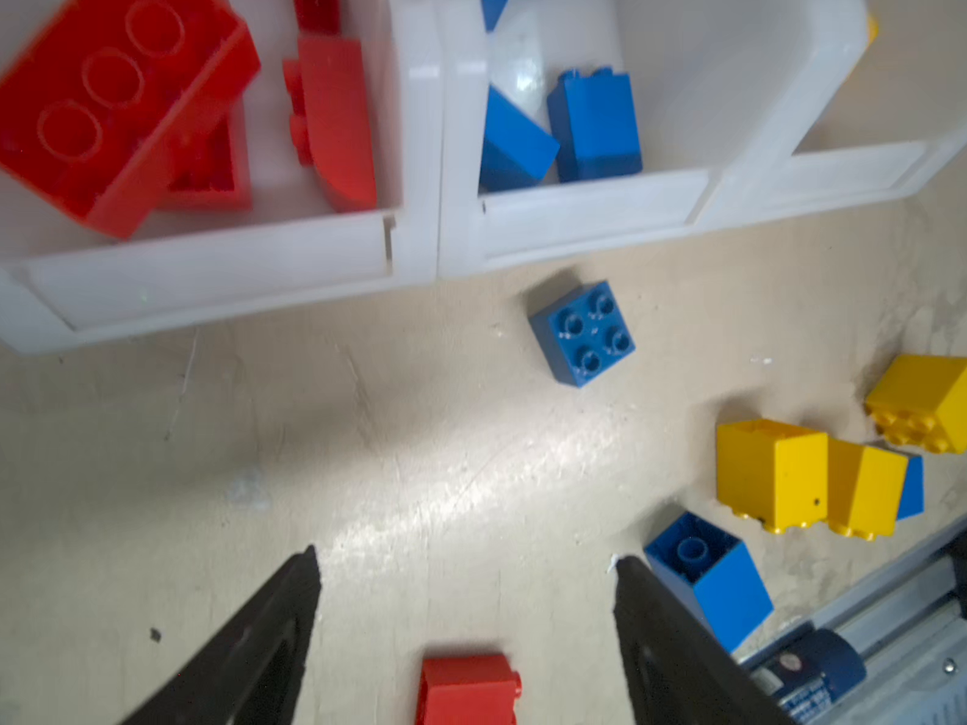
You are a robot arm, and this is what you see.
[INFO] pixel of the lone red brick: (x=468, y=686)
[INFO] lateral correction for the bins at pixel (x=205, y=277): Left.
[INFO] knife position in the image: Knife not visible.
